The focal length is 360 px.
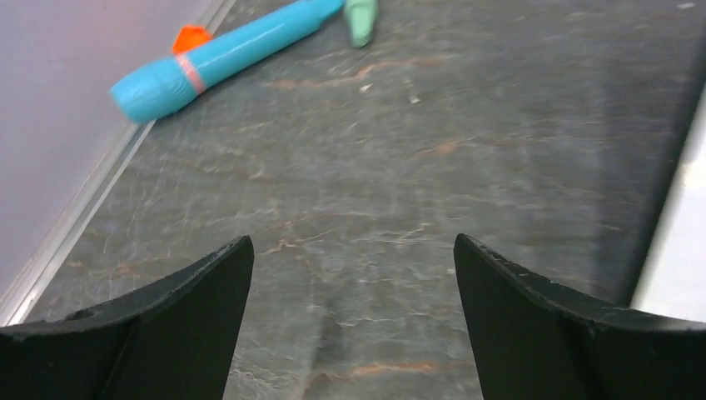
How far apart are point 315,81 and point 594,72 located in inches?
9.96

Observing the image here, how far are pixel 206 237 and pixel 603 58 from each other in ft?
1.24

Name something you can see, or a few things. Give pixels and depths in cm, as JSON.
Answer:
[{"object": "blue toy pen", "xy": [225, 54], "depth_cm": 32.6}, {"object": "whiteboard", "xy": [678, 217], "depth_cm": 15.3}]

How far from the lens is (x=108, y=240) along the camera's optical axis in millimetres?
284

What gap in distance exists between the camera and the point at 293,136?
0.32m

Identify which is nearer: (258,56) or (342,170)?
(342,170)

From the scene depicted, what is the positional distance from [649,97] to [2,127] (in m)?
0.53

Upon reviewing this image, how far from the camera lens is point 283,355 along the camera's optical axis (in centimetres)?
23.4

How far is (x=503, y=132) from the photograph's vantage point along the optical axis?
0.980 feet

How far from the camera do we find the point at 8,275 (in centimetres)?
28.3

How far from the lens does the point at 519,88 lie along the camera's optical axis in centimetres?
31.9

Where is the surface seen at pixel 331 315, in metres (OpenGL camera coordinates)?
(-0.018, -0.077, -0.244)

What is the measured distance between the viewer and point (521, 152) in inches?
11.37

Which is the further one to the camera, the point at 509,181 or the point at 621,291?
the point at 509,181

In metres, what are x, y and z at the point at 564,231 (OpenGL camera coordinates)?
(0.147, -0.021, -0.257)

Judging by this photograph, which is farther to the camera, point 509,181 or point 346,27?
point 346,27

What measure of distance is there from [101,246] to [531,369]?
312 mm

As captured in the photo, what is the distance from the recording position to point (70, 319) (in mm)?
74
